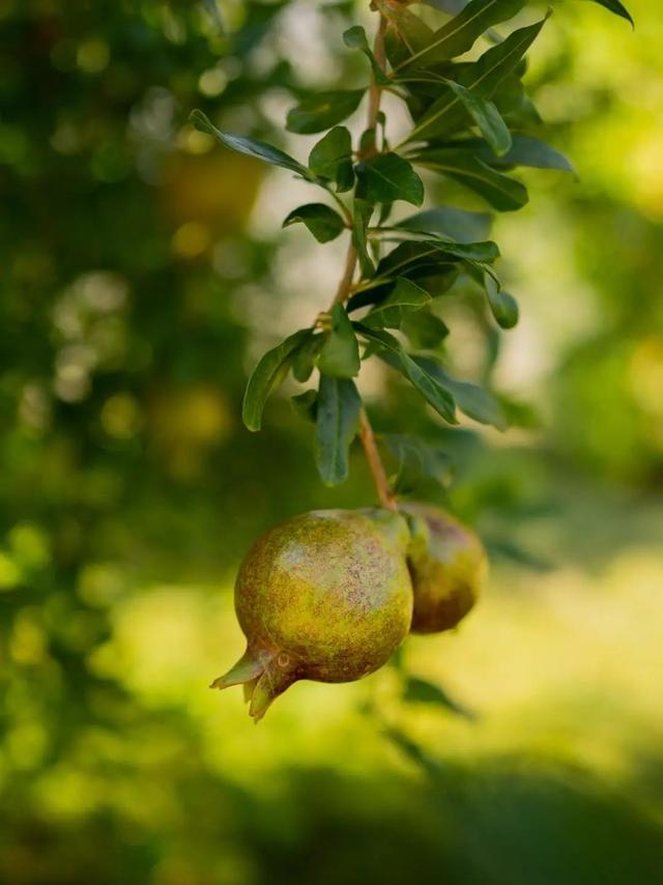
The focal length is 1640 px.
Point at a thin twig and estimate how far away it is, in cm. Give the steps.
Pixel: (348, 283)
Opposite edges: (381, 18), (385, 507)
Apparent size = sqrt((385 - 381)^2 + (507 - 18)^2) = 489 px
Physical size: about 18.3 cm
Distance from the camera = focal length * physical size / apparent size = 1640 * 18.3 / 489 = 61.4 cm
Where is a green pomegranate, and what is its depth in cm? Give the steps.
Pixel: (321, 601)
Opposite edges: (244, 694), (398, 514)
Apparent size = sqrt((398 - 244)^2 + (694 - 514)^2) = 237 px
Physical size: about 7.9 cm
Distance from the camera = focal length * physical size / apparent size = 1640 * 7.9 / 237 = 54.7 cm
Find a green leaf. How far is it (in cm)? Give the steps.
Pixel: (477, 83)
Opposite edges: (408, 140), (546, 17)
Apparent size = sqrt((546 - 408)^2 + (140 - 17)^2) = 185 px
Physical size: about 6.6 cm
Distance from the camera = focal length * physical size / apparent size = 1640 * 6.6 / 185 = 58.5 cm
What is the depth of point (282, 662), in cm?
55.0
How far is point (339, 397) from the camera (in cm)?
60.5
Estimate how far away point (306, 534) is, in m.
0.558
